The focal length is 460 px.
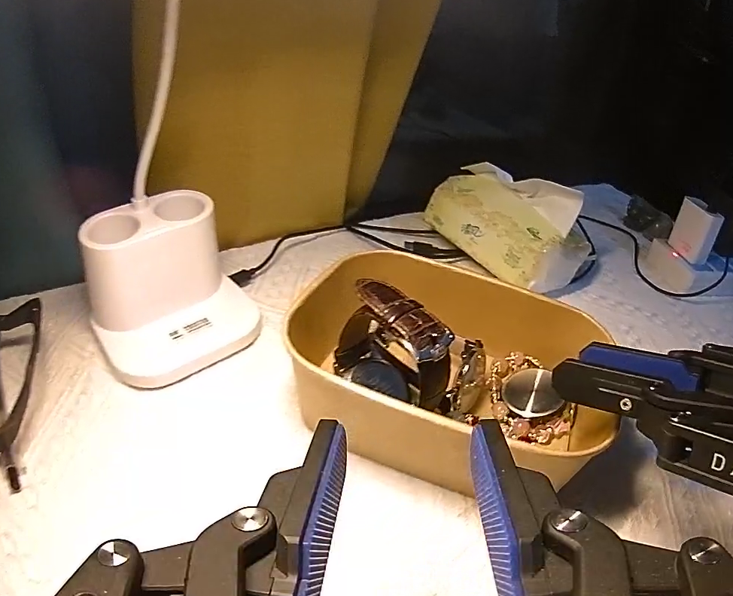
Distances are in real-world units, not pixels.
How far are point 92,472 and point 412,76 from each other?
1.160ft

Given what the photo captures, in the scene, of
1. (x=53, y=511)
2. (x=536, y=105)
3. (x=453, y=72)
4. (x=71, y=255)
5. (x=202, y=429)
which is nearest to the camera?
(x=53, y=511)

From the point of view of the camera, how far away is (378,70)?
1.082 ft

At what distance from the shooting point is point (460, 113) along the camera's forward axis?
1.540 ft

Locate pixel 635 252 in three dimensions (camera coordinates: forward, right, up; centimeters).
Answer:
(43.6, 28.6, 5.0)

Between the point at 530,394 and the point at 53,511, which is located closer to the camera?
the point at 53,511

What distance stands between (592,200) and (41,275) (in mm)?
610

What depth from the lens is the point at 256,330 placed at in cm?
28.2

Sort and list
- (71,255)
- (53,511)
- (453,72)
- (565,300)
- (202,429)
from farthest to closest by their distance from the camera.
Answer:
(453,72) > (565,300) > (71,255) > (202,429) > (53,511)

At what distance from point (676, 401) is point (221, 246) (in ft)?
1.091

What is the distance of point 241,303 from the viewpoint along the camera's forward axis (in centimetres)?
29.6

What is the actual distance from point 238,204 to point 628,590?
0.346 metres

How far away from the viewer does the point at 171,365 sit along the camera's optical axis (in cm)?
24.3

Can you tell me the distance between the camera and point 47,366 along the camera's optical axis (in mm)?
239

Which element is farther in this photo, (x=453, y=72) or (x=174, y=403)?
(x=453, y=72)

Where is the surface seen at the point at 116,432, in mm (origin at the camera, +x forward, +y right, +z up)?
(212, -133, -69)

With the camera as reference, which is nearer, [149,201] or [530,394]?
[530,394]

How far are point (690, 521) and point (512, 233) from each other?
23.3cm

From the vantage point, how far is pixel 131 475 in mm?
193

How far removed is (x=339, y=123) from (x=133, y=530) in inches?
11.86

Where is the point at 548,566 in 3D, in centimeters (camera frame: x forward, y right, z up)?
(6.8, 3.1, -4.8)

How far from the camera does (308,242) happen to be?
1.280ft

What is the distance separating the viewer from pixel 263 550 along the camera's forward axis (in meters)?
0.074
